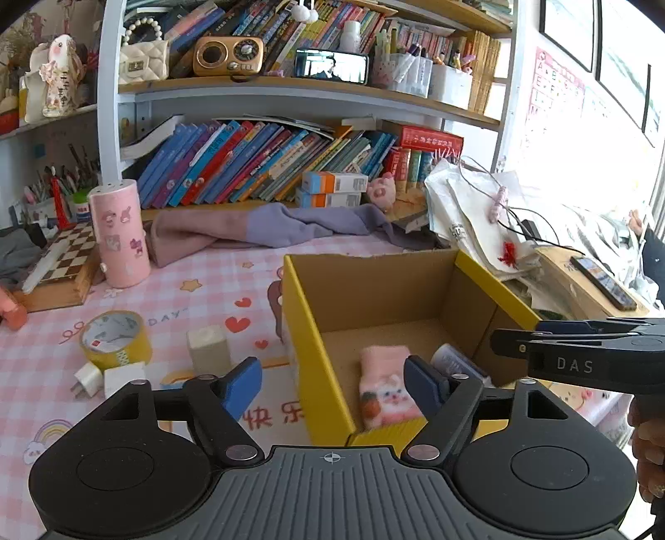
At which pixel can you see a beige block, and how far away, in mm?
(208, 349), 292 mm

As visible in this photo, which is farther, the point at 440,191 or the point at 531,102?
the point at 531,102

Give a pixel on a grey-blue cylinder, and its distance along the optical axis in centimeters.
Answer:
[455, 364], 33.3 centimeters

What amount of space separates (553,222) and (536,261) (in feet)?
2.563

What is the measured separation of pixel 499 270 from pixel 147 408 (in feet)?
1.835

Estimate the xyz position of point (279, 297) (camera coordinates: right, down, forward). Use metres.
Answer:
(-0.082, 0.016, 0.456)

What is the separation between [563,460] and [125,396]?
0.389 ft

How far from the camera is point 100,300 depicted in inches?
15.27

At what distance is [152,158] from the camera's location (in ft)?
1.819

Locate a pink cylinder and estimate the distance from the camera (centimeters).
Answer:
(121, 233), 38.1 centimeters

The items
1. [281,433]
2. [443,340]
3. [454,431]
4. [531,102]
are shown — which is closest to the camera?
[454,431]

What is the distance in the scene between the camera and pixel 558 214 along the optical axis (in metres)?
1.085

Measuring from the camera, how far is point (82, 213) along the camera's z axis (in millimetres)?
524

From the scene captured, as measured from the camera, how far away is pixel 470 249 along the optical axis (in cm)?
52.6

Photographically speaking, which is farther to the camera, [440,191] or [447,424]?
[440,191]

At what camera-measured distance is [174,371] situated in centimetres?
31.1

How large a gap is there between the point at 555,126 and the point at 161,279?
165.1 cm

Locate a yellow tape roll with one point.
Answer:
(115, 339)

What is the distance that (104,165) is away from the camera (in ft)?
1.454

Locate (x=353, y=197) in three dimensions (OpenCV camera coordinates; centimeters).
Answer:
(4.4, -20.6, 69.8)

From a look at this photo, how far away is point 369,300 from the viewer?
1.285ft
